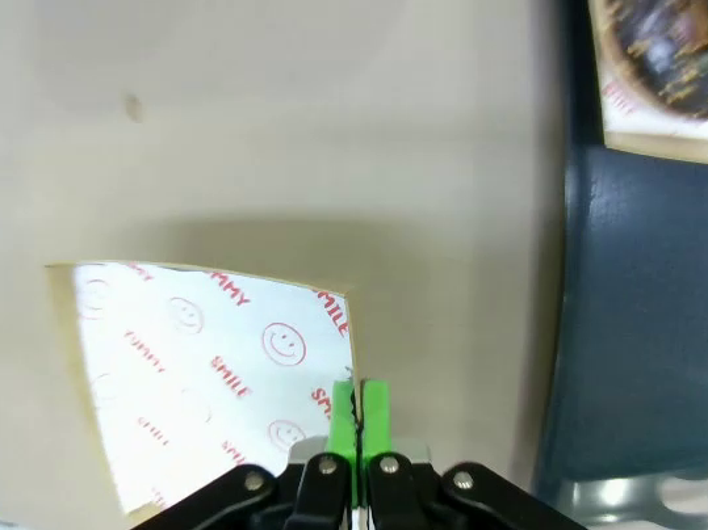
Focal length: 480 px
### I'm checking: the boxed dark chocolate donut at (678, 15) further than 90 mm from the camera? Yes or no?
Yes

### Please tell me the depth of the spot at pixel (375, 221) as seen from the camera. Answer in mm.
240

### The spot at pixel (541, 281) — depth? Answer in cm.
24

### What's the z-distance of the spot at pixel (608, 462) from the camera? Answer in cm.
25

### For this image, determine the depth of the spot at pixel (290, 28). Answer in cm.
22

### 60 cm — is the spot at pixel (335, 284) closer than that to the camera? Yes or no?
Yes

